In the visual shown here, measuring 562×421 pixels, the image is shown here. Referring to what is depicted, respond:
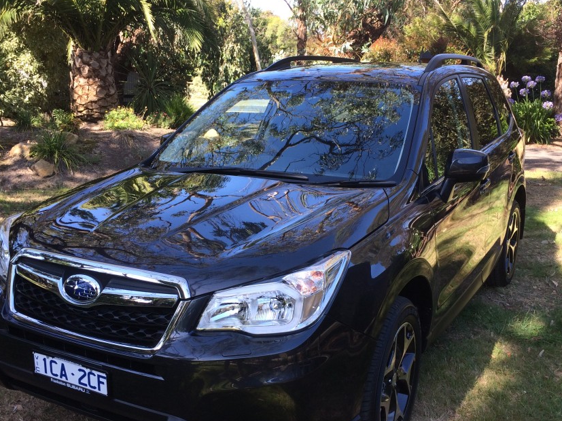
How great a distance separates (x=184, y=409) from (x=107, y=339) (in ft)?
1.37

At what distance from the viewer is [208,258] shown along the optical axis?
2366mm

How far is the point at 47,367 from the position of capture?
2.49 meters

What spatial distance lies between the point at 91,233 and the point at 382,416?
1.55 m

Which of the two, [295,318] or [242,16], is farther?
[242,16]

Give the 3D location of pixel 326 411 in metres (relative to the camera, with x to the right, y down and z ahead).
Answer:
(0.18, 0.78, 2.33)

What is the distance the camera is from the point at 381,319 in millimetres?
2567

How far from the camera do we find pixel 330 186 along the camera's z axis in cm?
306

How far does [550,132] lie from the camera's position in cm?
1520

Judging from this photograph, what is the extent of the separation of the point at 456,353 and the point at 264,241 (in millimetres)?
2103

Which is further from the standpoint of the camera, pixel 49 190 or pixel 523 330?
pixel 49 190

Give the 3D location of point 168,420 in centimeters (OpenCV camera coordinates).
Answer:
(-42, 79, 225)

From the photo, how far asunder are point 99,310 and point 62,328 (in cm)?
21

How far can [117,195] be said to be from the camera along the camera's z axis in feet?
10.2

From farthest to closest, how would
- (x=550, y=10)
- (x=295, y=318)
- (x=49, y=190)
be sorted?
(x=550, y=10) → (x=49, y=190) → (x=295, y=318)

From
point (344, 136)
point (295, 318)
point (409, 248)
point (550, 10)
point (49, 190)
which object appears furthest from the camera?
point (550, 10)

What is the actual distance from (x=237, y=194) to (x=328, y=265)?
81 cm

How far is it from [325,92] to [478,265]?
1.52m

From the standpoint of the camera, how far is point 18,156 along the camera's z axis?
1023 cm

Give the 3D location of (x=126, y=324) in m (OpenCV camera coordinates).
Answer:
(-0.59, 0.44, 2.33)

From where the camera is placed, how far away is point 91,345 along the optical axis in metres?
2.36

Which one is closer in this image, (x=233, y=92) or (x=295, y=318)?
(x=295, y=318)

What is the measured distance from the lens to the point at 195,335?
2229mm
